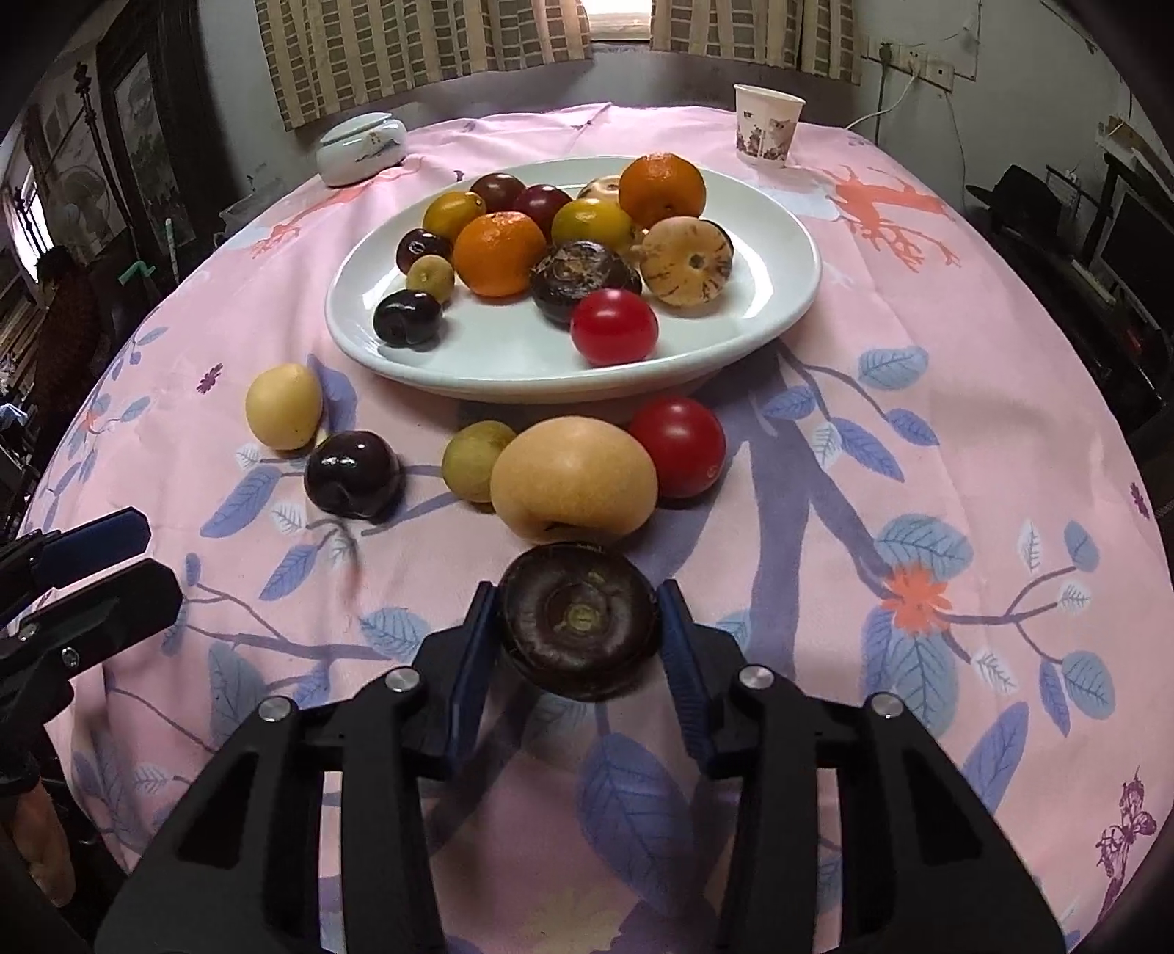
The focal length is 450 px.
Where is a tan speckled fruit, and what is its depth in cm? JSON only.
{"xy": [564, 478], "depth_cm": 10.9}
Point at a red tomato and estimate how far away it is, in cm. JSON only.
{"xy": [679, 432], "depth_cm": 12.9}
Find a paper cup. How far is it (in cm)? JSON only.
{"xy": [768, 114], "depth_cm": 29.1}
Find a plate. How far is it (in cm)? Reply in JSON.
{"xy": [495, 352], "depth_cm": 18.6}
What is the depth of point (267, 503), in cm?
15.9
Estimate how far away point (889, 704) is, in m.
0.063
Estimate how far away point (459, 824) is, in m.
0.090
